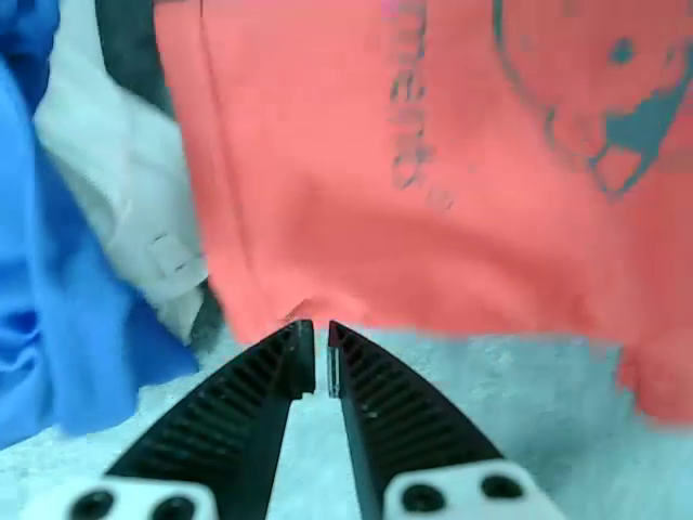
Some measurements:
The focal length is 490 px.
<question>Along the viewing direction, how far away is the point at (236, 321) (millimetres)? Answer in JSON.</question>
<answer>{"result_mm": 210}</answer>
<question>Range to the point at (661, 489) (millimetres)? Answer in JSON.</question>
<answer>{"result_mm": 264}</answer>
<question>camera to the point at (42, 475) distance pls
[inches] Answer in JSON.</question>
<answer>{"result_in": 10.8}</answer>
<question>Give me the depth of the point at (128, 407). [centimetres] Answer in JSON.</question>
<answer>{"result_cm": 18.2}</answer>
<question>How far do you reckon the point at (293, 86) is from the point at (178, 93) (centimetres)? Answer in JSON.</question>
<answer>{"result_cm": 4.2}</answer>
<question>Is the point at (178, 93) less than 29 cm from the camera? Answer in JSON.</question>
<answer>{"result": true}</answer>
